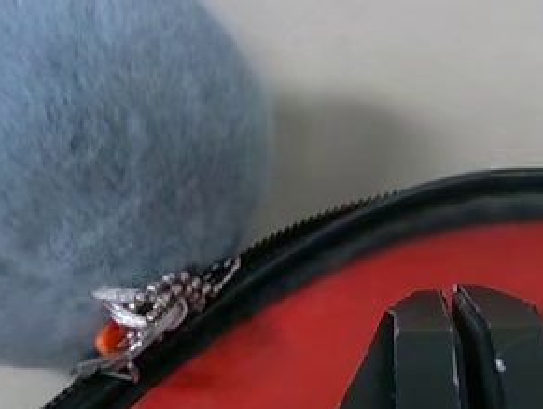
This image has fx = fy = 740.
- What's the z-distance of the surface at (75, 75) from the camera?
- Approximately 4.2 in.
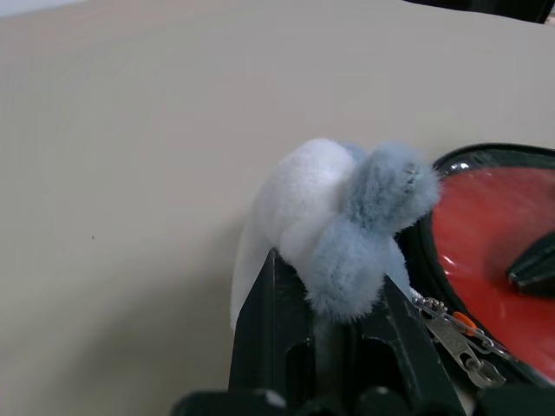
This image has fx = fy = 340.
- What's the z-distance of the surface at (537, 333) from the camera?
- Approximately 5.2 in.
